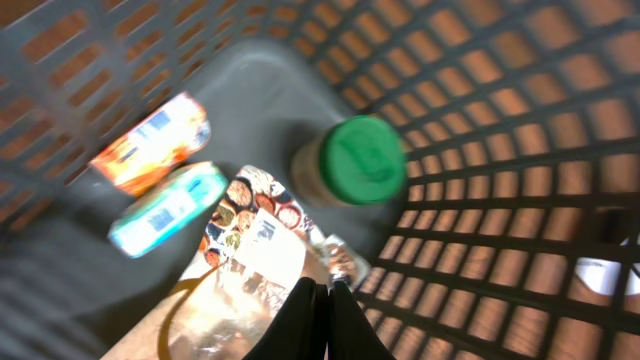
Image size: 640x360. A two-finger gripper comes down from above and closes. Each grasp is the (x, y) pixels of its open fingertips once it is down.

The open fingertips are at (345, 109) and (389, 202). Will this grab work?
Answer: Yes

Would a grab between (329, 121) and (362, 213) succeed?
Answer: Yes

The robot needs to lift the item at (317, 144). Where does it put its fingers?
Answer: [[331, 115], [365, 217]]

